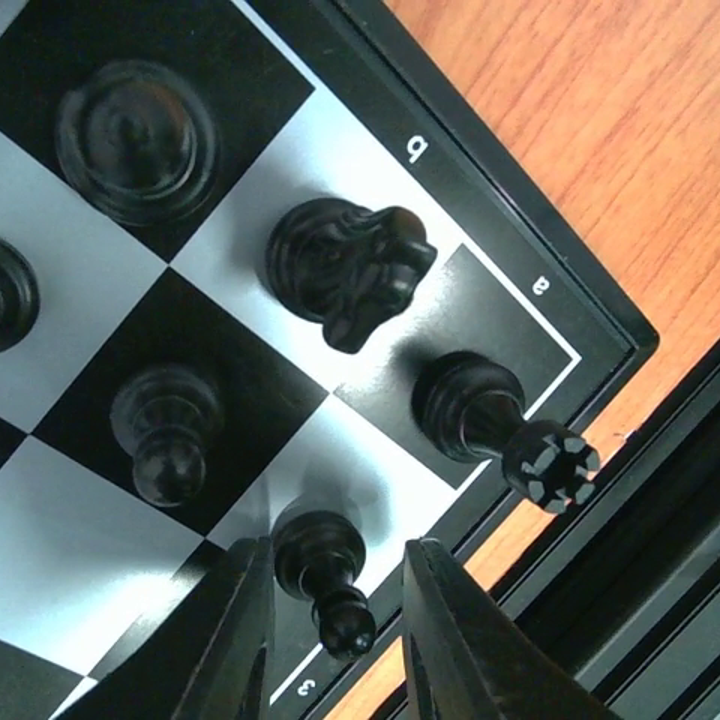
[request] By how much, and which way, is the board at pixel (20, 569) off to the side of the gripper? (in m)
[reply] 0.049m to the left
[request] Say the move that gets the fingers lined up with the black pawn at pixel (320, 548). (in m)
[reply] 0.003m to the left, 0.004m up
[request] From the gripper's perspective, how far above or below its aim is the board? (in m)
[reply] 0.005m up
